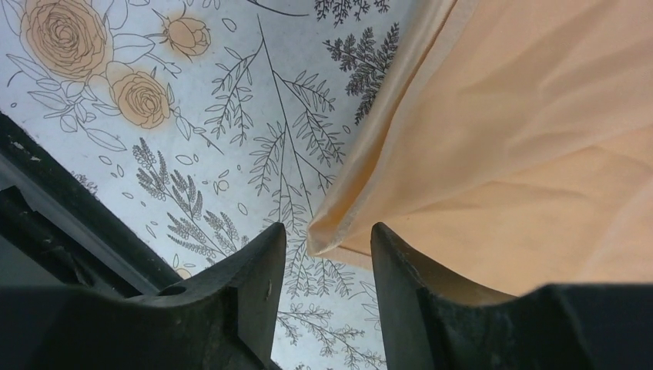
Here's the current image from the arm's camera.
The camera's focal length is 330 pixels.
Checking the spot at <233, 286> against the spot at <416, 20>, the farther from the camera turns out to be the spot at <416, 20>.
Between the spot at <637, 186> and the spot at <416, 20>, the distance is 15 centimeters.
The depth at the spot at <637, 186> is 17 centimeters.
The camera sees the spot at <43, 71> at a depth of 16 centimeters.
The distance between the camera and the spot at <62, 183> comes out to 18 centimeters.
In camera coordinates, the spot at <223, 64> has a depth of 15 centimeters.
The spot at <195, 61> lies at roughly 15 centimeters from the camera.
